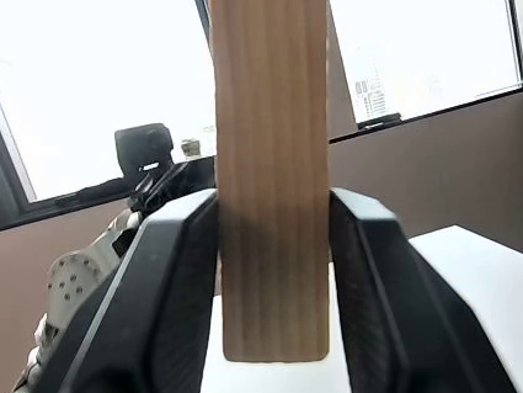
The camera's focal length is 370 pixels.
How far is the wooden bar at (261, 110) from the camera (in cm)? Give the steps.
Actual size ~ 2.8 cm
Endpoints: (215, 111), (326, 110)
Size in pixels = sqrt((326 - 215)**2 + (111 - 110)**2) = 111 px
Distance = focal length * actual size / size in pixels = 370 * 2.8 / 111 = 9.3 cm
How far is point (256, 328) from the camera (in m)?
0.10
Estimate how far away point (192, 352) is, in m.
0.07
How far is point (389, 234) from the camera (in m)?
0.07
